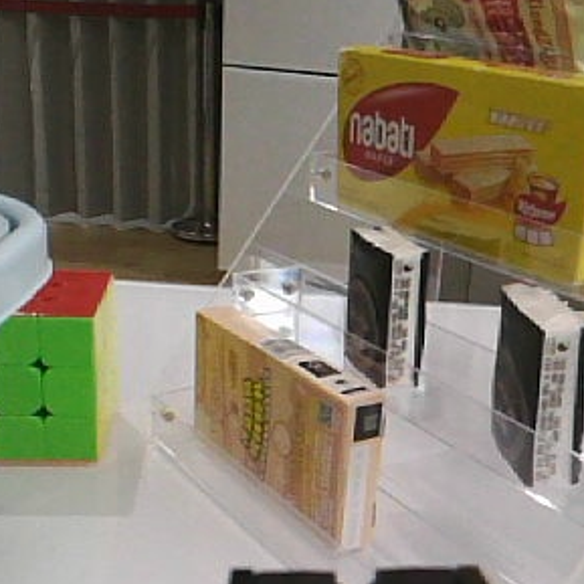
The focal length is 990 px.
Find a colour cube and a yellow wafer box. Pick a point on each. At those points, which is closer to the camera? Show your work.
Colour cube: at (51, 368), depth ≈ 55.3 cm
Yellow wafer box: at (498, 146), depth ≈ 48.5 cm
Depths: 48.5 < 55.3
Closer: yellow wafer box
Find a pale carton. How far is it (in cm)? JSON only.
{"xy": [285, 419], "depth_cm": 51.7}
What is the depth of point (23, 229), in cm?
33.9
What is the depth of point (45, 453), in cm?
57.3
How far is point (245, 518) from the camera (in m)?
0.532
